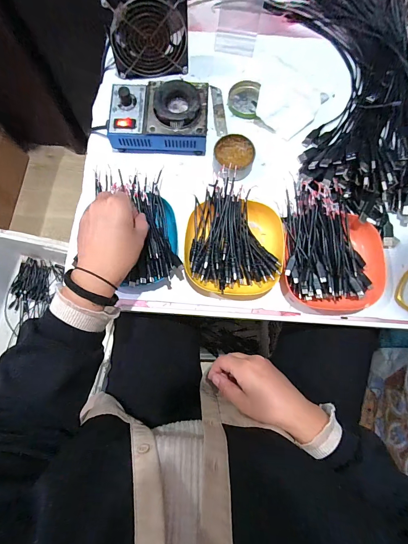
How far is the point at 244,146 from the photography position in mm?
470

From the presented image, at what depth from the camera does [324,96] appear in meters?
0.513

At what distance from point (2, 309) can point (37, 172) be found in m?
0.483

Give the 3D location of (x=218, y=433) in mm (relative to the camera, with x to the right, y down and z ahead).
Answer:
(15, 169, 295)

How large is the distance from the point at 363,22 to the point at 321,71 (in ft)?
0.374

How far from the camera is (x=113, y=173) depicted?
42.0 cm

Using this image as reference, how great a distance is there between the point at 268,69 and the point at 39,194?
860mm

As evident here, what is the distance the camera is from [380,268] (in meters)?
0.410

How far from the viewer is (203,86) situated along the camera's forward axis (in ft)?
1.539

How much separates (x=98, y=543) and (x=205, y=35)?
71.8 centimetres

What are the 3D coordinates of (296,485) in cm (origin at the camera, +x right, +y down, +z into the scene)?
(9.7, 22.5, 29.4)

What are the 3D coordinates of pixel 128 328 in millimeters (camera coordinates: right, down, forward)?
(-123, 93, 469)

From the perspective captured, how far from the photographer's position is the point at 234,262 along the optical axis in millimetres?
415

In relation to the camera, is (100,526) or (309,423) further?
(309,423)

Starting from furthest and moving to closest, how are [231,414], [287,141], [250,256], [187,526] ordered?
[287,141] → [250,256] → [231,414] → [187,526]

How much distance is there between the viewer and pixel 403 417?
63.6cm

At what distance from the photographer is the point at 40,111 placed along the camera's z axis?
37.47 inches

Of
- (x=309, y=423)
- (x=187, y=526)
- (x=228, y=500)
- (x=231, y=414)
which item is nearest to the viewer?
(x=187, y=526)

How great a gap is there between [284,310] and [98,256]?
266 millimetres

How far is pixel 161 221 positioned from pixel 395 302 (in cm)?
35.6

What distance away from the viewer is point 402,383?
66.3 cm

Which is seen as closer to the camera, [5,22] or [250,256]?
[250,256]

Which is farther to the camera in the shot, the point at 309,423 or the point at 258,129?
the point at 258,129
